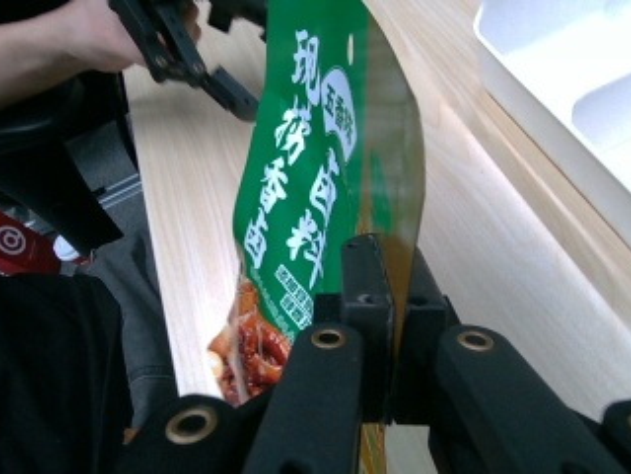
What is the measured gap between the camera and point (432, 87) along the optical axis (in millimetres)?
329

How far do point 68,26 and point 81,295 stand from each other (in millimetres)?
232

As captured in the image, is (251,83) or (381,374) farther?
(251,83)

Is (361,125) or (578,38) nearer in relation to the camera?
(361,125)

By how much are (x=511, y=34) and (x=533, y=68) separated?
2.9cm

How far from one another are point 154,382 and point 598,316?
31.9cm

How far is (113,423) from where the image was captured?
0.334m

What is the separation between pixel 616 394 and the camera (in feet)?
0.655

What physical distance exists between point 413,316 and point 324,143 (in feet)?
0.244

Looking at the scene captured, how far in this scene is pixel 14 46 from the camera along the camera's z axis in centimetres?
34.0

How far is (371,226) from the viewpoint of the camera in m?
0.104

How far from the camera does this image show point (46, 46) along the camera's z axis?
1.103 ft

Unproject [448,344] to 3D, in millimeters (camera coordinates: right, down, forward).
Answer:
(22, 17, 68)

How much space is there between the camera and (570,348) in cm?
21.5

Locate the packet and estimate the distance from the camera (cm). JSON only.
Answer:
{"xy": [296, 186], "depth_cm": 16.3}

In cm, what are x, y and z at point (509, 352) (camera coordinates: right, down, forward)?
(3.0, 1.8, 6.5)

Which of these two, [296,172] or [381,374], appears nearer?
[381,374]

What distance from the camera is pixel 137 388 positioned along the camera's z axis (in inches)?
13.77
